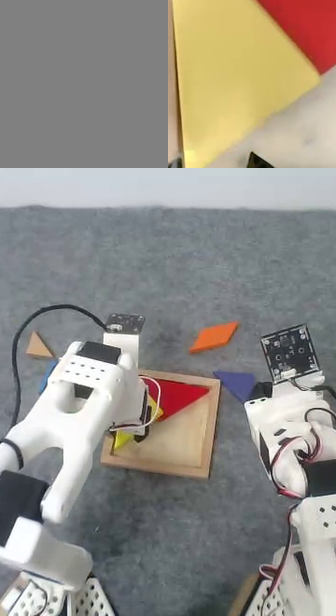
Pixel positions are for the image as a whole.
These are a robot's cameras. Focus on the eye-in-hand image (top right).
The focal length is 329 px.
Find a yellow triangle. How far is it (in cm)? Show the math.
Pixel: (232, 62)
Edges: (177, 65), (305, 56)
Size in the image = √((305 - 177)² + (65 - 56)²) = 128 px
True size ≈ 4.3 cm
Depth = focal length · true size / size in the image = 329 · 4.3 / 128 = 11.1 cm
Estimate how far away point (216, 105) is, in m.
0.120
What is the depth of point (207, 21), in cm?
10.5
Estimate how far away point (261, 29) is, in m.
0.106
